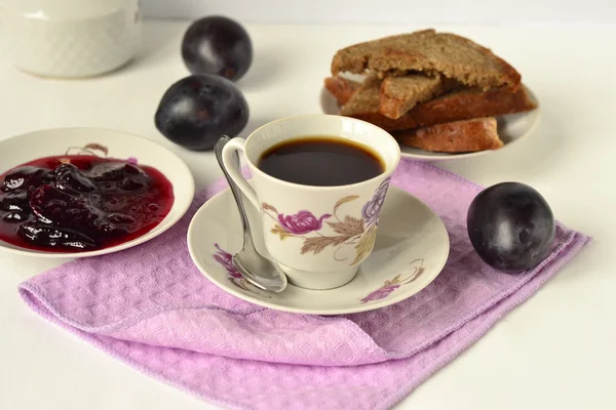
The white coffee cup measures 0.089 m across.
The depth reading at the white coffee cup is 0.573 m.
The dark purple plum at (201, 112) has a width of 0.048 m.
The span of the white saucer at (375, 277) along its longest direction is 0.136 m.
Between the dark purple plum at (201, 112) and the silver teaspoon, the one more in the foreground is the silver teaspoon.
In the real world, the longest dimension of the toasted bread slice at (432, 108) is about 0.123 m.
